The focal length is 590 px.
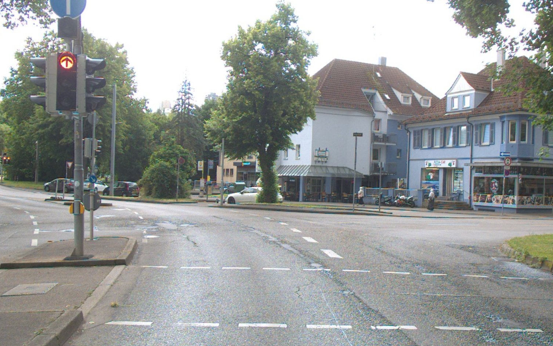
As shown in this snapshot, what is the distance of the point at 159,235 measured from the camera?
53.1 feet

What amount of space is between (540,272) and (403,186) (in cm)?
4261

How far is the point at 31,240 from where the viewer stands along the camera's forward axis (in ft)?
48.9

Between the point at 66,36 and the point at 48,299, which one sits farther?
the point at 66,36

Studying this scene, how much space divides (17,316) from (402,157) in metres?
57.4

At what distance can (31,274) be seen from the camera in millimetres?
9637

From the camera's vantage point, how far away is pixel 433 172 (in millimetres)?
55659

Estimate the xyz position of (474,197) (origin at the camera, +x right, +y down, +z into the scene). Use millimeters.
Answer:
(15784, 1894, 46549)

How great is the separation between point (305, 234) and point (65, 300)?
10457 millimetres

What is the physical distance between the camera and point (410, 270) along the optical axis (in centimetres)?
1051

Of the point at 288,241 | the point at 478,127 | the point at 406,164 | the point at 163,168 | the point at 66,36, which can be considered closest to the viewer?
the point at 66,36

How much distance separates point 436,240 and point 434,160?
115 ft

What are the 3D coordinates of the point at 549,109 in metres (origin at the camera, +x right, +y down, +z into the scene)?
(6.89, -1.53, 14.62)

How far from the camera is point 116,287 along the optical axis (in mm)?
8236

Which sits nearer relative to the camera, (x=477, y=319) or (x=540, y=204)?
(x=477, y=319)

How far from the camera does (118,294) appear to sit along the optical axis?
7.71 meters

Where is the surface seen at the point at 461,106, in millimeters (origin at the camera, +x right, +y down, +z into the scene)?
(15382, -5292, 48768)

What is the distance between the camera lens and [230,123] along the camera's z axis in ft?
127

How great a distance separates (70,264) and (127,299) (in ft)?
10.6

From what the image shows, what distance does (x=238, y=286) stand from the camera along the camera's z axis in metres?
8.49

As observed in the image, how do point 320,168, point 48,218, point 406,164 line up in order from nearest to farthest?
point 48,218 < point 320,168 < point 406,164

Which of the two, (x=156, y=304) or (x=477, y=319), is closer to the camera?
(x=477, y=319)

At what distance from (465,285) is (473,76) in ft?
143
